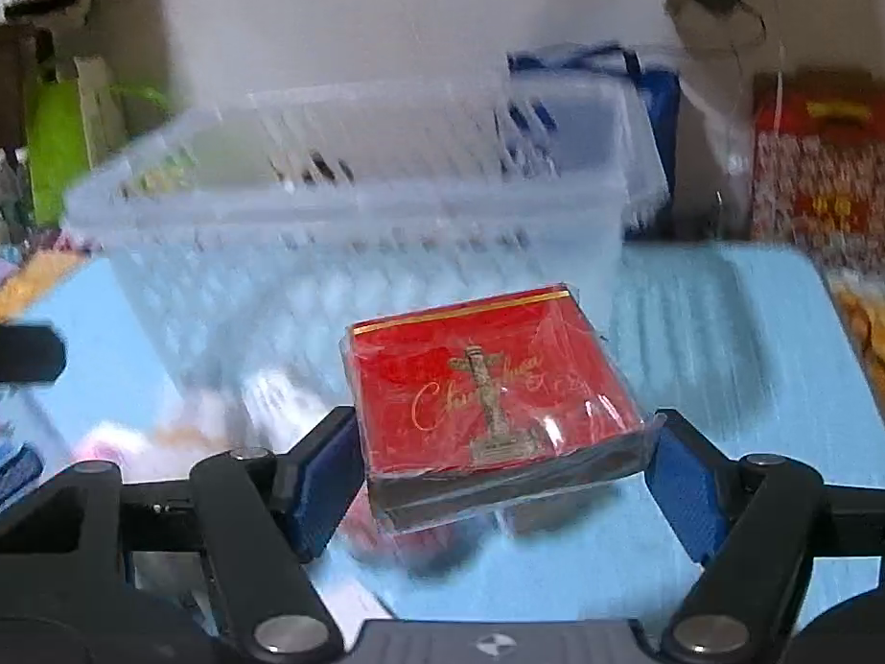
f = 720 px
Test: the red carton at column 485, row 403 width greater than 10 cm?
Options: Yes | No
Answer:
No
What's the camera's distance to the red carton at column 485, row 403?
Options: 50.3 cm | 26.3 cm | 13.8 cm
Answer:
13.8 cm
